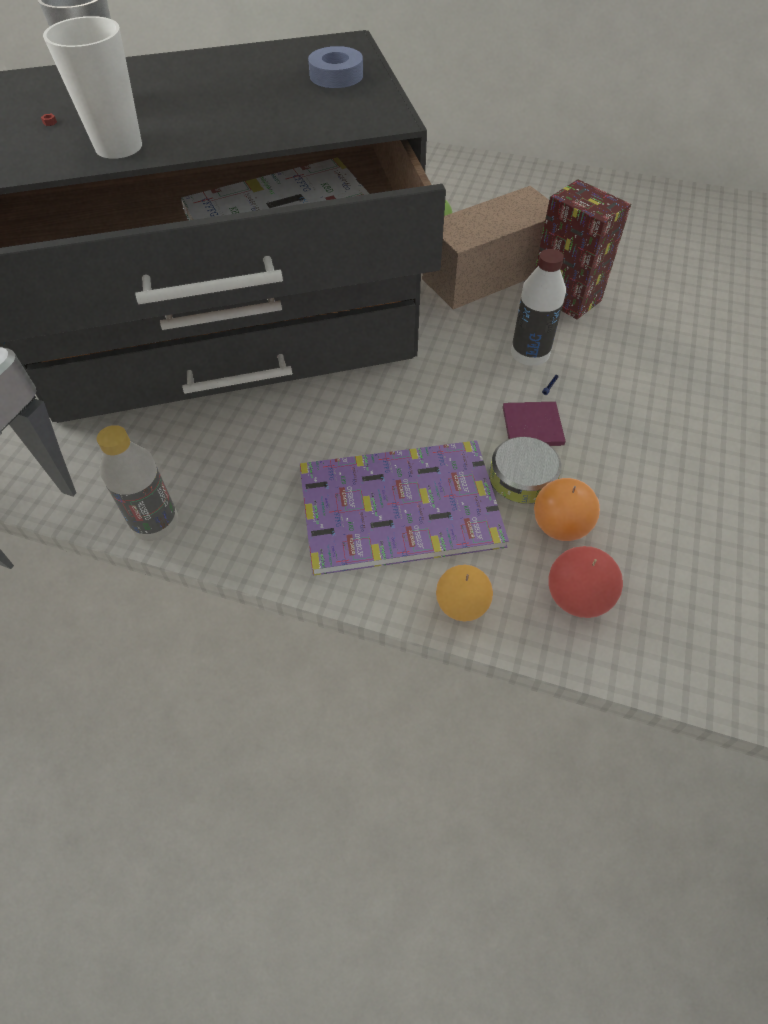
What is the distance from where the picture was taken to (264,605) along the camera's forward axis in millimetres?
774

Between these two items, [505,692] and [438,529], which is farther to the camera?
[505,692]

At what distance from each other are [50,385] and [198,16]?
902 mm

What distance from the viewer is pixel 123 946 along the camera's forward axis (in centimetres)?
109.3

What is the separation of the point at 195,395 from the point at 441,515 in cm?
38.5

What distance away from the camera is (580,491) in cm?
76.2

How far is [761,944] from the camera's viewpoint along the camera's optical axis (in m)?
1.088

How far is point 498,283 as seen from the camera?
1.058 metres

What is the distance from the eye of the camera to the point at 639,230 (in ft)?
3.820

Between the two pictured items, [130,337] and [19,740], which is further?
[19,740]

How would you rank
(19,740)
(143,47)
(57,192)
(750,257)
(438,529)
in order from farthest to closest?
(143,47)
(19,740)
(750,257)
(57,192)
(438,529)

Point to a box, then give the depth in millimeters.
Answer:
[489, 247], 991 millimeters

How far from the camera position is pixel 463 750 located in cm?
126.6

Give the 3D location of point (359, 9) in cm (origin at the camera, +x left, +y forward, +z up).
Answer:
(4.3, 119.9, 88.9)

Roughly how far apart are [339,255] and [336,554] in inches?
12.77

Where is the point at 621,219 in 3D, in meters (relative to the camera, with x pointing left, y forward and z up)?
(-0.326, 0.932, 0.402)

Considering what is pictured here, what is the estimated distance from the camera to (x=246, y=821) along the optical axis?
3.932 ft

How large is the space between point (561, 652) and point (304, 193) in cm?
60.5
